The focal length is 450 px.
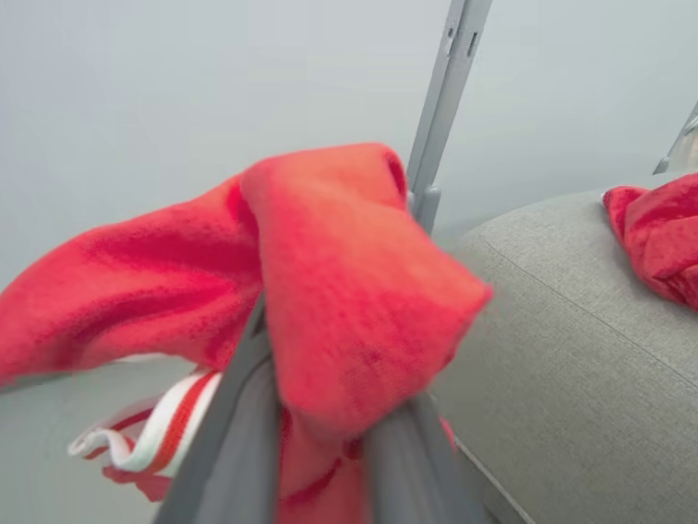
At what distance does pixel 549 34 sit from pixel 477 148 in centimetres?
21.5

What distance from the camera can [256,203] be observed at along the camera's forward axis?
94 mm

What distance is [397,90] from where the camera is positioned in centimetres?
65.4

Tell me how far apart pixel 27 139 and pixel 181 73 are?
0.170m

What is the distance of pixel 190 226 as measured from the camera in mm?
105

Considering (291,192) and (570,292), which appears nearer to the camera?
(291,192)

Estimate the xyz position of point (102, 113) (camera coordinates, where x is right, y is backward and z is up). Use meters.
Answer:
(-0.255, -0.437, 0.154)

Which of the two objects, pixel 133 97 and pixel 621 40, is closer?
pixel 133 97

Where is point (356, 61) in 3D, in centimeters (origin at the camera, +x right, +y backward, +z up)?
(1.0, -58.4, 26.5)

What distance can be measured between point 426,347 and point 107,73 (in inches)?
18.73

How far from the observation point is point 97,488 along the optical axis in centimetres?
50.0

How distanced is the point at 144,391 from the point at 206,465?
63.1cm

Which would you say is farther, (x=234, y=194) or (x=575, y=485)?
(x=575, y=485)

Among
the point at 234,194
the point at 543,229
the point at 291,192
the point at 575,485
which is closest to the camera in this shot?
the point at 291,192

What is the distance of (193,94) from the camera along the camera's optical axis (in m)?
0.482

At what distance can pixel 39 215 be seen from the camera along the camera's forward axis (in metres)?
0.455

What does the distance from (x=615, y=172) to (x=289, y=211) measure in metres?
1.332

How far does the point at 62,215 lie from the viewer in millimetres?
470

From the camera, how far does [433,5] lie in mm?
607

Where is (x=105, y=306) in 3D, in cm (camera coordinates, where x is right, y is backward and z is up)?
(-5.7, -10.1, -1.0)

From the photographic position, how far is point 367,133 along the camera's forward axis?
661 millimetres

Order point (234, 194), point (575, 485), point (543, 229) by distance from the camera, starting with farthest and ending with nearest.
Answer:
point (543, 229) > point (575, 485) > point (234, 194)

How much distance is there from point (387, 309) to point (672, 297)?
1.438ft
